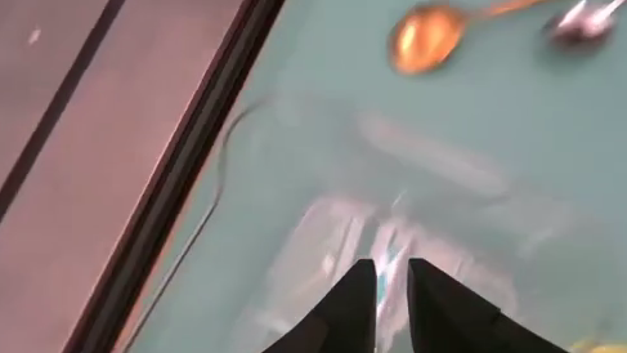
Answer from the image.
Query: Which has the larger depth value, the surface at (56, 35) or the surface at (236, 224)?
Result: surface at (56, 35)
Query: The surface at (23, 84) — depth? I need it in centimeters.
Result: 167.0
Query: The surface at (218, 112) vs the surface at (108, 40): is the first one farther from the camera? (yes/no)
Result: No
